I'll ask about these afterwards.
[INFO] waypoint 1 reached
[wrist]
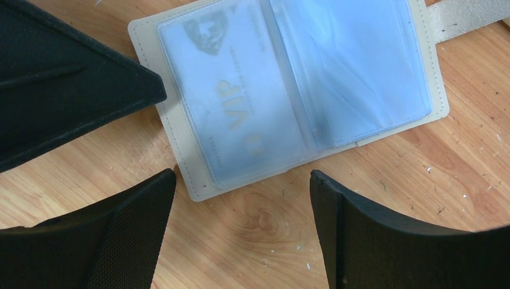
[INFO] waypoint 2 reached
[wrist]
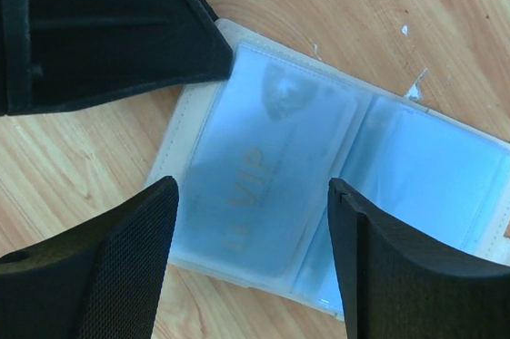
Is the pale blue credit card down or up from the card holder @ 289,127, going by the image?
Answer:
down
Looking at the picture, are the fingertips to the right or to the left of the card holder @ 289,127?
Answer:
left
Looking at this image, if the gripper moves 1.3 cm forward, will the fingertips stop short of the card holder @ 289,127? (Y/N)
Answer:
Y
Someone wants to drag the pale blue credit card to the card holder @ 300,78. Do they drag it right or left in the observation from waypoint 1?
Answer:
right
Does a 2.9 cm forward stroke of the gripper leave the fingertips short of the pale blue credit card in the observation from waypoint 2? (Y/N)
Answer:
N
